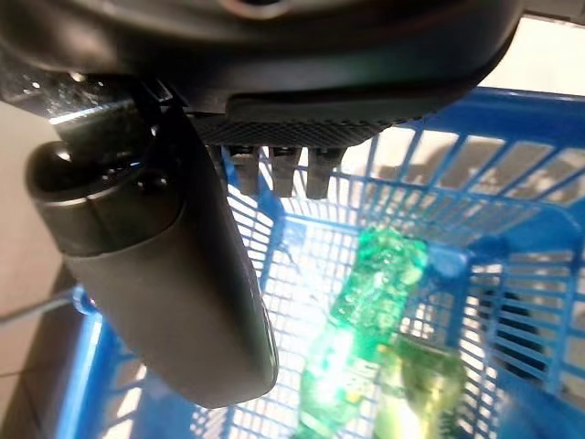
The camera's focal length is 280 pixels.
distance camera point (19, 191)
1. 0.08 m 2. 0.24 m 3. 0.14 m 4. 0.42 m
4. 0.42 m
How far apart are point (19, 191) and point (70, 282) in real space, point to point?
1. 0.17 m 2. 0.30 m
1. 0.17 m
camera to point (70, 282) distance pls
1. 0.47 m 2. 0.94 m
1. 0.47 m
